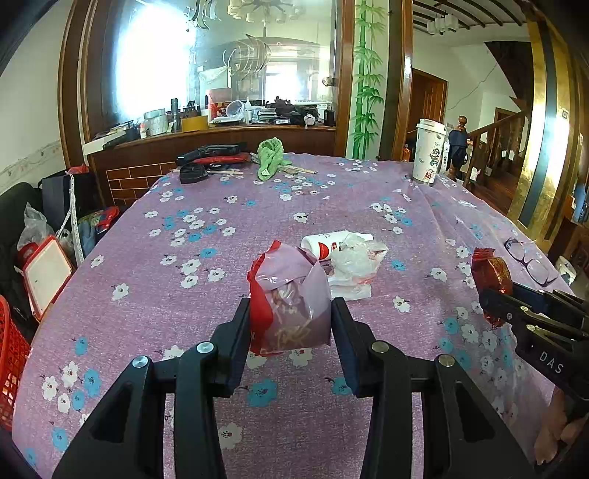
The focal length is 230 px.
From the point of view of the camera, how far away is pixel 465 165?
2459 millimetres

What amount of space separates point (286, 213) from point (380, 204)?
185 millimetres

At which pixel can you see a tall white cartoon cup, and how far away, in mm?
(427, 157), 505 mm

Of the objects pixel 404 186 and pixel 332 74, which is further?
pixel 332 74

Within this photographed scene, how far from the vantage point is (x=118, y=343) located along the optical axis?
14.5cm

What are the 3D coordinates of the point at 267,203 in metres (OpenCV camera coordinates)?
(-0.043, -0.070, 0.379)

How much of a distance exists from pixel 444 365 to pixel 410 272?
0.209 m

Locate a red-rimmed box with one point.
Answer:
(45, 275)

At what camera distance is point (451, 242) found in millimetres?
304

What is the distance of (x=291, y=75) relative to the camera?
0.764 meters

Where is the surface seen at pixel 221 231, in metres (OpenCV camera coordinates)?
(-0.100, -0.018, 0.304)

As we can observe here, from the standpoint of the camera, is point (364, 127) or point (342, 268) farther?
point (364, 127)

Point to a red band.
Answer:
(323, 247)

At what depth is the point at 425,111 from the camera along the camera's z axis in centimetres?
352.2

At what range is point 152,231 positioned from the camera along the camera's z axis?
29.7 cm

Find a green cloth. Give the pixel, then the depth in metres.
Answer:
[270,157], 0.505 metres

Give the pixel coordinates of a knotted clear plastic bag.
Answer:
(355, 262)

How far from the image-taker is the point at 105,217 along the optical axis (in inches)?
28.87

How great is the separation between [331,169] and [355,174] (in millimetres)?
66

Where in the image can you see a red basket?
(10,365)

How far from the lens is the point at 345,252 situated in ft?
0.681

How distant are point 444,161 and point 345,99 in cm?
43.7

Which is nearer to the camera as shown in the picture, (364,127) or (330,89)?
(330,89)
